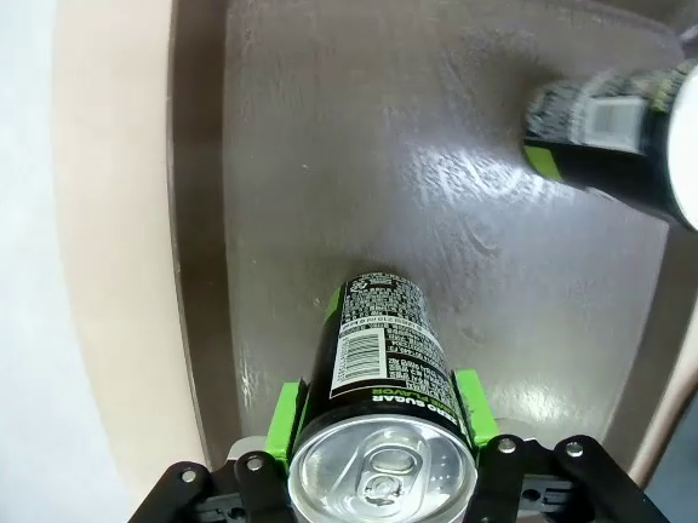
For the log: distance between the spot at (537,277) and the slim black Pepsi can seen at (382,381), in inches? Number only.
5.7
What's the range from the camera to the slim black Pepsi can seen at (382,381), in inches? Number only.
4.4
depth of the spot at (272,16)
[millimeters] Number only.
183
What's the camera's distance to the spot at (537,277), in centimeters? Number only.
22.2
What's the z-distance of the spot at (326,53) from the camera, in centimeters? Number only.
18.9
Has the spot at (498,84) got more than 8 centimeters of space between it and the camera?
Yes.
